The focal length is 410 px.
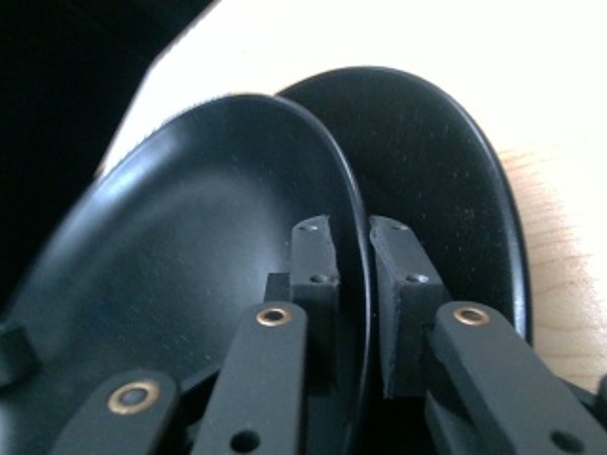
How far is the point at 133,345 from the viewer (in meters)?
0.20

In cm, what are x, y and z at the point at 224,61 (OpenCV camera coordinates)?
(-8.0, -17.0, 42.2)

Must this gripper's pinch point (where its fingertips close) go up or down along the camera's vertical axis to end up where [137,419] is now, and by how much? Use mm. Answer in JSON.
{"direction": "down", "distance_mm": 18}

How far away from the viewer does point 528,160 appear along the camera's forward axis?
0.13 m

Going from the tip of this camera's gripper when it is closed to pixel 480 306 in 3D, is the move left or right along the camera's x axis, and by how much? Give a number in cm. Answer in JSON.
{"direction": "right", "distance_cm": 1.9}

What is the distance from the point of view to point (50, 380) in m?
0.21

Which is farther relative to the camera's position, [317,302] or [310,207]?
[310,207]

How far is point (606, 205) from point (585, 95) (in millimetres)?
40

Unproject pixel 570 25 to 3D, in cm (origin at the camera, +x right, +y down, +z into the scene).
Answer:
(9.3, -7.1, 14.1)

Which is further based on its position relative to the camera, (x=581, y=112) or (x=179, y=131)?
(x=179, y=131)

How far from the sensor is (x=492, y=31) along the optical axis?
0.17 meters

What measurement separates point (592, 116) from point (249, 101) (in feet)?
0.40

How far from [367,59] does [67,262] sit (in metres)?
0.20

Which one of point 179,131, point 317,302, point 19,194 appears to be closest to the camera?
point 317,302

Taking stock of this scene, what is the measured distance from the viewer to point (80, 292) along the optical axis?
0.22m

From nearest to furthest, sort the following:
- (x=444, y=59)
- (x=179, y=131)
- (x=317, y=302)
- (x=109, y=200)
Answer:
(x=317, y=302)
(x=444, y=59)
(x=179, y=131)
(x=109, y=200)

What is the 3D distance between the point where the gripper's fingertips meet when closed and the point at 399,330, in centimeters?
3.9

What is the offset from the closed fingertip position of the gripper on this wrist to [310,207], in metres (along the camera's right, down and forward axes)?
(-0.009, -0.013, 0.025)

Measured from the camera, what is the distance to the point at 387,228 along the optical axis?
0.314 ft

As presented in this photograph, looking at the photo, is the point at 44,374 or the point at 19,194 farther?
the point at 19,194

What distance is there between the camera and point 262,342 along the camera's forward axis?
0.06 m

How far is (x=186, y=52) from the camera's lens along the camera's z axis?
0.57 m

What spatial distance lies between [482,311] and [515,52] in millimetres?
127

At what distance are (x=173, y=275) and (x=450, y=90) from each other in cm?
15.1

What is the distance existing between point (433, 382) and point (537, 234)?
0.237 ft

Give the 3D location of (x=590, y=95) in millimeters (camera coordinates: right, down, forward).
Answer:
(89, -41, 125)

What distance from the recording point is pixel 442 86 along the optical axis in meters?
0.17
